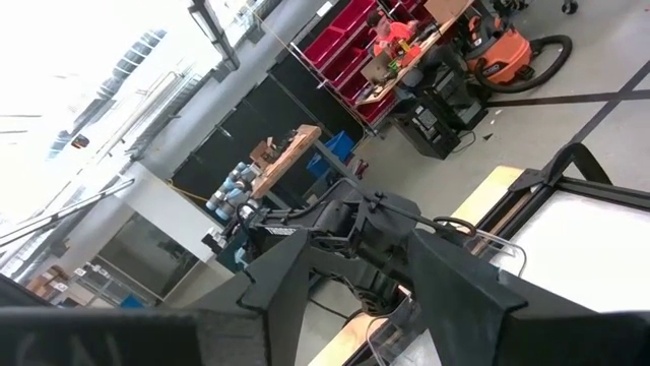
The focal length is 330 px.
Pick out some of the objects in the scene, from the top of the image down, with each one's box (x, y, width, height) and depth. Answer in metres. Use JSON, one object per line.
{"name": "wooden desk", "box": [355, 1, 118, 105], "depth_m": 2.954}
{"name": "orange vacuum cleaner", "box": [465, 14, 108, 80], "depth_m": 2.697}
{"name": "red storage bin", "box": [350, 24, 26, 25], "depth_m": 3.787}
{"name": "red storage bin", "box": [304, 26, 42, 43], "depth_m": 3.921}
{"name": "red storage bin", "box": [324, 47, 46, 41], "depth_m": 3.884}
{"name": "laptop", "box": [361, 52, 32, 32], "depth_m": 3.135}
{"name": "red storage bin", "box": [339, 72, 30, 33], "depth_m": 3.859}
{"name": "black computer tower", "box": [390, 100, 70, 60], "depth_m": 2.808}
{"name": "wooden workbench", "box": [252, 125, 69, 74], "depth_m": 2.642}
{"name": "blue plastic bin", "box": [307, 131, 46, 48], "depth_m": 3.794}
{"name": "cardboard box", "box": [250, 139, 24, 31], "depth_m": 3.098}
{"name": "wooden desk", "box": [309, 166, 214, 200], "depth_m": 0.725}

